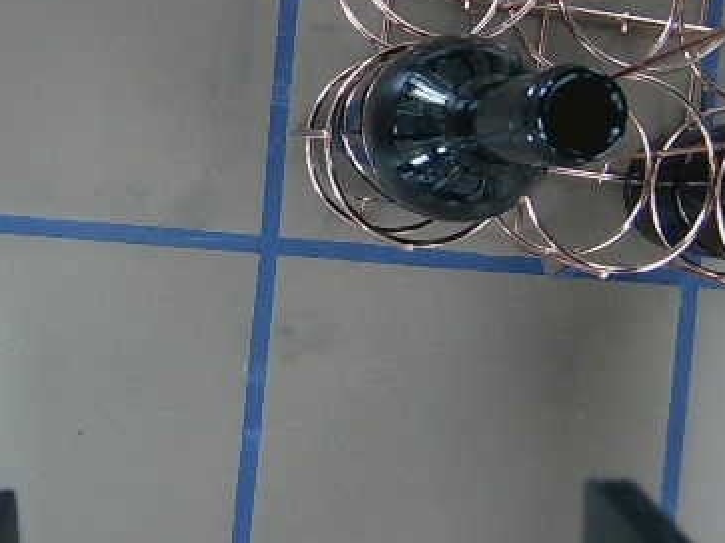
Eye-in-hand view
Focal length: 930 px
Is the bottle at <454, 132> right of the gripper or left of it?
Options: left | right
-> right
How far past the fingertips, in the pointing direction, is the bottle at <454, 132>?
Options: 0.304 meters | 0.094 meters | 0.170 meters
-> 0.170 meters
